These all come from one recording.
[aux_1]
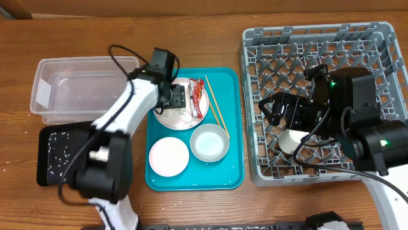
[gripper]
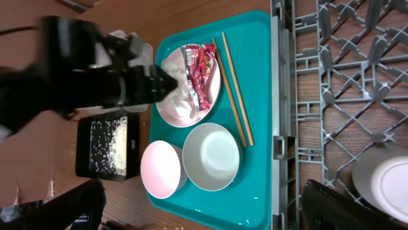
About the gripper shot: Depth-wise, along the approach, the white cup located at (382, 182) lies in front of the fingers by 6.7 cm.
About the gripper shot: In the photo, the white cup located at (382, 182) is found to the right of the gripper.
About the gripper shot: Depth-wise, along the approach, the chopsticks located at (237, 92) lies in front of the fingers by 30.9 cm.
